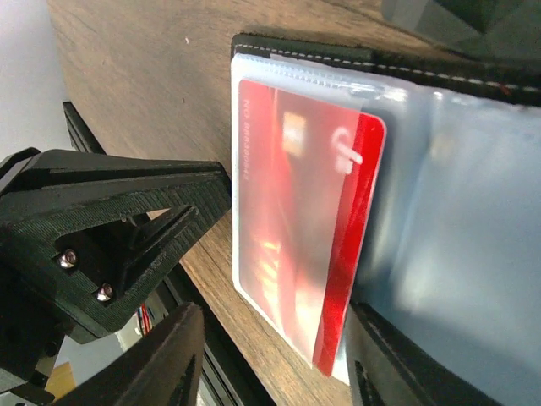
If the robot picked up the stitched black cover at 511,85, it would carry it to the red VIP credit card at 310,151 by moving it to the left in the frame.
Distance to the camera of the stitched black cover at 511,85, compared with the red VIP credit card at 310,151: closer.
